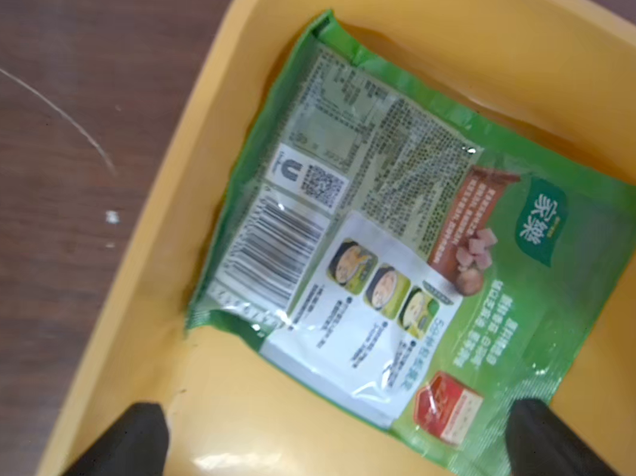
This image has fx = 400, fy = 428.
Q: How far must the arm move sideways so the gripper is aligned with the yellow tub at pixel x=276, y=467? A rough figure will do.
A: Left by 2 cm.
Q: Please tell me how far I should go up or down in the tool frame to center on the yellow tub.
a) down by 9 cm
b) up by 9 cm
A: a)
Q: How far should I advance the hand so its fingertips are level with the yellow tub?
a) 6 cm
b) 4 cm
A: b)
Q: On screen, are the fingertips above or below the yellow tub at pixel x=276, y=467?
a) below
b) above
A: b)
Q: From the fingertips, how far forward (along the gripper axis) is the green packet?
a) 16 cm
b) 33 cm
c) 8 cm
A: c)
